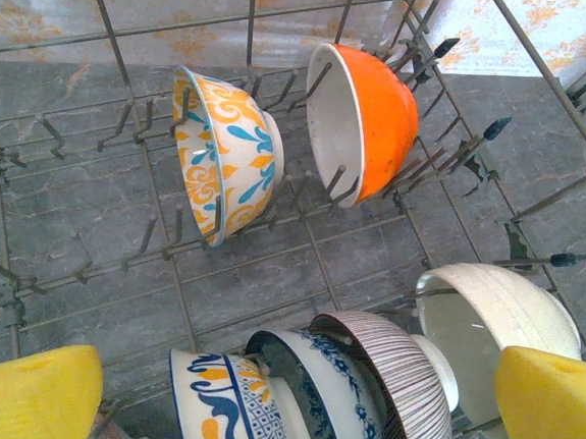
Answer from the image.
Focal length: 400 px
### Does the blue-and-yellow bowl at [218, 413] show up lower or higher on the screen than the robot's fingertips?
Lower

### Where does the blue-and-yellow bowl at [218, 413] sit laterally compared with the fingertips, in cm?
3.5 cm left

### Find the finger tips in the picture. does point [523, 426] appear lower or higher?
Lower

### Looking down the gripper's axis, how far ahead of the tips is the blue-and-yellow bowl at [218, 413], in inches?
Approximately 1.9 in

